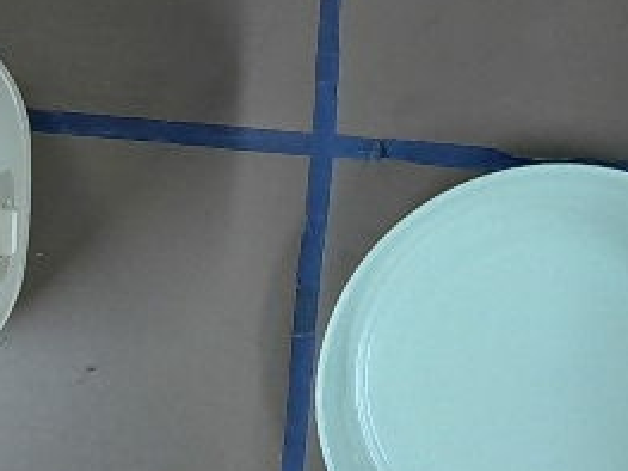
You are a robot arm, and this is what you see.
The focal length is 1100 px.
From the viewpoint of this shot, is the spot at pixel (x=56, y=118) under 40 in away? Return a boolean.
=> True
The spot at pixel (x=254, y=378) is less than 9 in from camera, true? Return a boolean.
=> False
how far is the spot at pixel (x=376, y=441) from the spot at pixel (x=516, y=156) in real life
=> 5.4 in
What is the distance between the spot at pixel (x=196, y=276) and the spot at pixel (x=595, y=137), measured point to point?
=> 7.2 in
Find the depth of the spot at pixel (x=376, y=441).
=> 19.5 in
